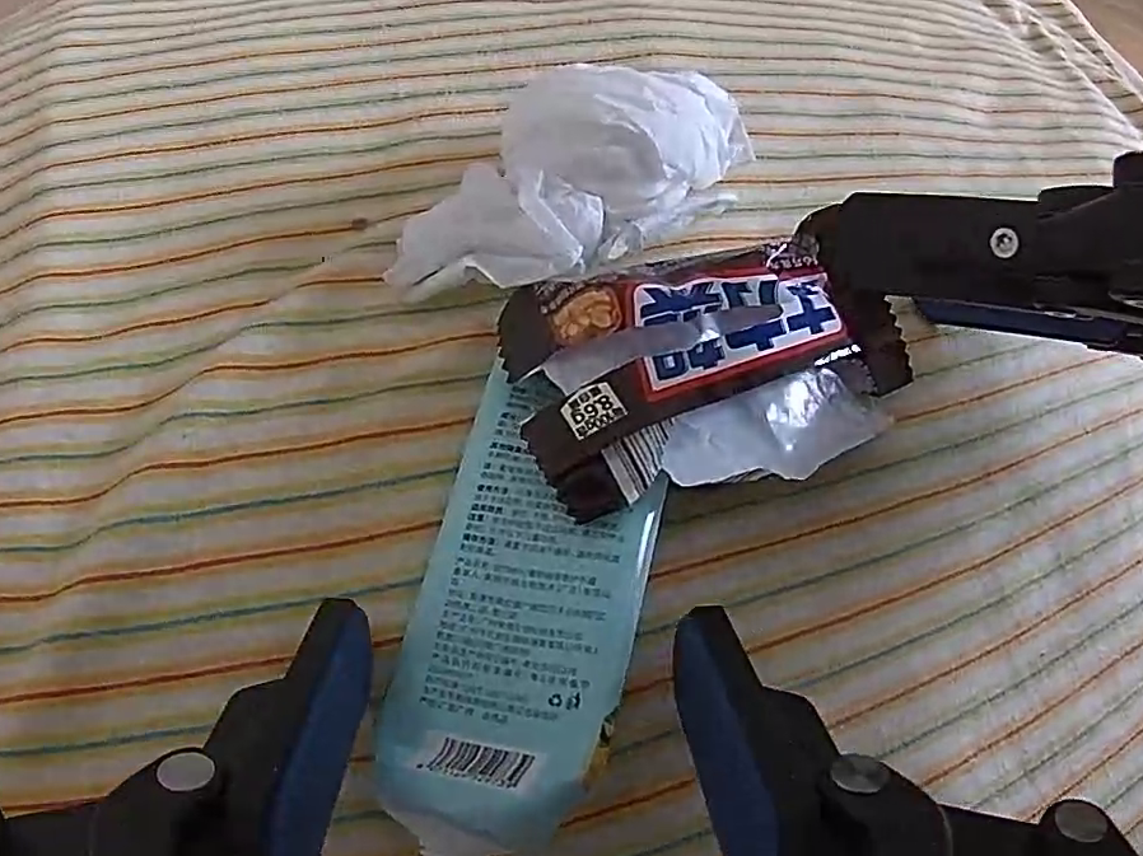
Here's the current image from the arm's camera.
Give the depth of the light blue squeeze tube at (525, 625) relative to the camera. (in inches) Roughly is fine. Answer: The light blue squeeze tube at (525, 625) sits about 5 in away.
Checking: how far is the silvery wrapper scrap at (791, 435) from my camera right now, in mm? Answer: Maybe 137 mm.
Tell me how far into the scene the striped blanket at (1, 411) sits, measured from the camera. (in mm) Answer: The depth is 134 mm.
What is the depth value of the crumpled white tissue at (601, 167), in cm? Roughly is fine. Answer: I'd estimate 15 cm.
